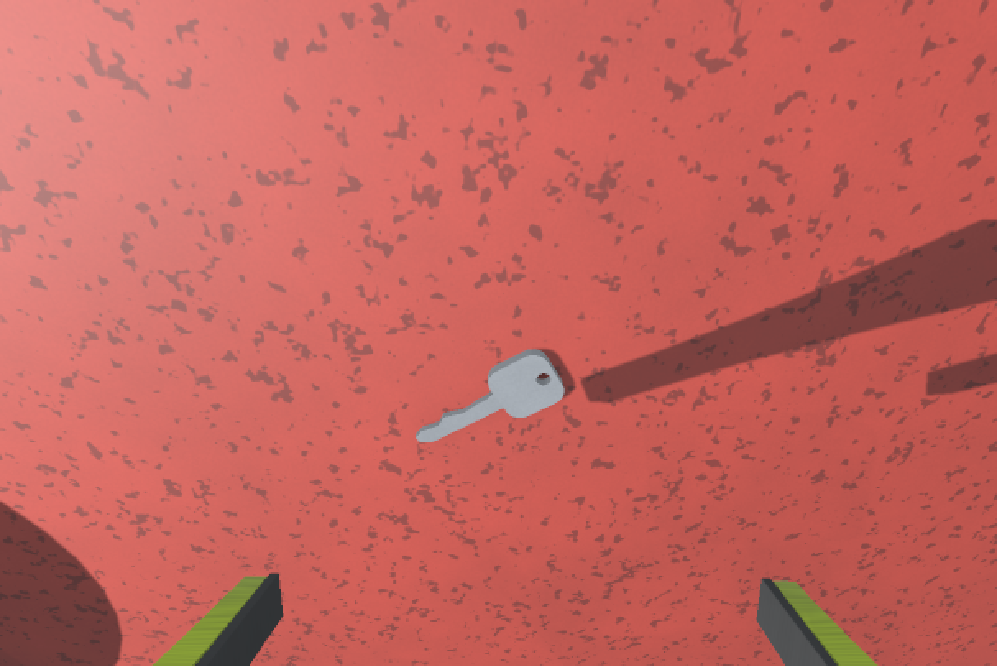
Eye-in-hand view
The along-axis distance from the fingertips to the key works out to 0.06 m.
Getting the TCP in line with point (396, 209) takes 0.03 m to the left and 0.07 m up.
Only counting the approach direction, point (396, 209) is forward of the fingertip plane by 0.04 m.
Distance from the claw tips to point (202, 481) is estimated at 0.12 m.
